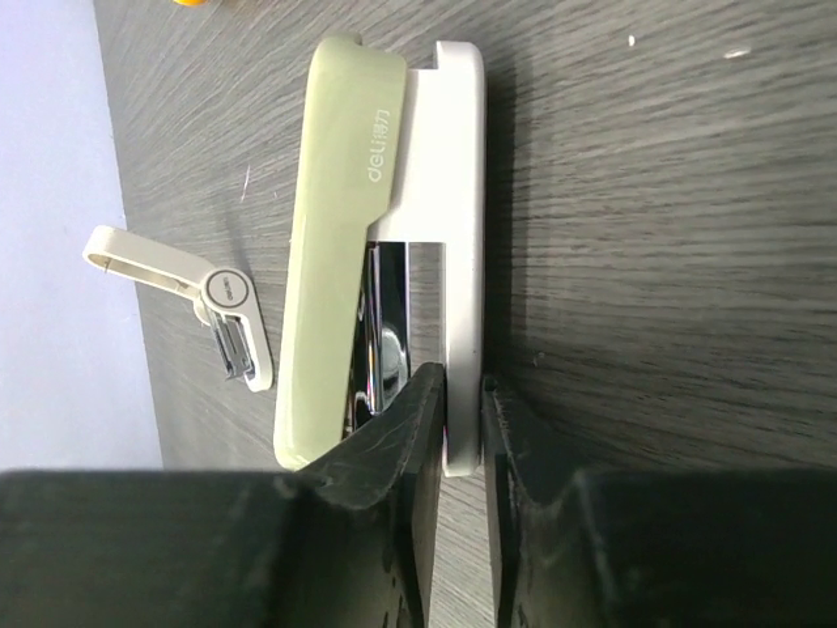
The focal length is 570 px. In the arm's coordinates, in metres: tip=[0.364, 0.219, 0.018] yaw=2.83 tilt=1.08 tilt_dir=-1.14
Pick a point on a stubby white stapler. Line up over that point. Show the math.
Stubby white stapler: at (119, 251)
Where the gripper would land: (491, 373)
Gap right in the picture ≈ -0.209 m
Gap up in the picture ≈ 0.025 m
Picture right, in the arm's axes = (cos(yaw), sin(yaw)) = (cos(2.83), sin(2.83)) = (-0.952, 0.307)
Picture up, in the arm's axes = (-sin(yaw), cos(yaw)) = (-0.307, -0.952)
Move = gap right × picture right + gap up × picture up = -0.209 × (-0.952, 0.307) + 0.025 × (-0.307, -0.952) = (0.191, -0.088) m
New position = tip + move = (0.364, 0.219) + (0.191, -0.088) = (0.555, 0.131) m
Distance to move = √(0.191² + (-0.088)²) = 0.210 m
Lined up already (within 0.02 m)? 0.210 ≥ 0.02, so no
